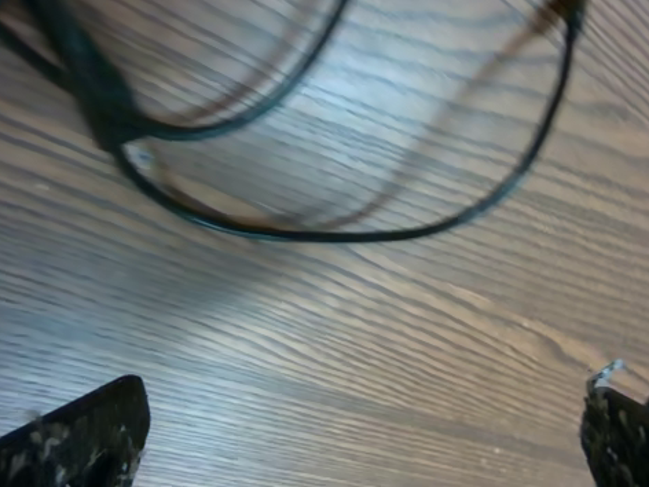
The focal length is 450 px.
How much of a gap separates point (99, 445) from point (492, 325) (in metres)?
0.200

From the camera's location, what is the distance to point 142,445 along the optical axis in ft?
0.326

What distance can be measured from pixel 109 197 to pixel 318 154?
0.261 feet

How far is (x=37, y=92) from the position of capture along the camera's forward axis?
15.7 centimetres

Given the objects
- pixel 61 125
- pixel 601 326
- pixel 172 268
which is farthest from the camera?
pixel 601 326

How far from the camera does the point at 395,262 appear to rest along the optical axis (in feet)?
0.682

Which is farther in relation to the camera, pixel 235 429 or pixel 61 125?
pixel 235 429

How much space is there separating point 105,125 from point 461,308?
17.6 cm

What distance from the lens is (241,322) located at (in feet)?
0.656

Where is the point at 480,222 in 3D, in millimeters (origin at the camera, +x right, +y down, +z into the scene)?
(76, -10, 212)

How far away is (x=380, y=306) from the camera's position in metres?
0.214

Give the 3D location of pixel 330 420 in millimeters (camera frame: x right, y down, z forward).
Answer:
(4, 90, 228)

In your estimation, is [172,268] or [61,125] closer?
[61,125]

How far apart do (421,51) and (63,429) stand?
171mm

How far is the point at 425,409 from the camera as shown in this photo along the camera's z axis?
24.1 cm

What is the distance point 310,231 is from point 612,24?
0.561 feet

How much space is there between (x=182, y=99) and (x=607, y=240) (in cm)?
22.5

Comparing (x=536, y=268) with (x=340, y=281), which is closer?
(x=340, y=281)

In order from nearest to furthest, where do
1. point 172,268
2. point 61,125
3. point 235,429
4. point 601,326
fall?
point 61,125 < point 172,268 < point 235,429 < point 601,326

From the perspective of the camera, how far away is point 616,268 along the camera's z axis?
242 mm

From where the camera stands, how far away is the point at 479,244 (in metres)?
0.215

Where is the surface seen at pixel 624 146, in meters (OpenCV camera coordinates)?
(0.157, -0.051, 0.217)

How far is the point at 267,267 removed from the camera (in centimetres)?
19.5
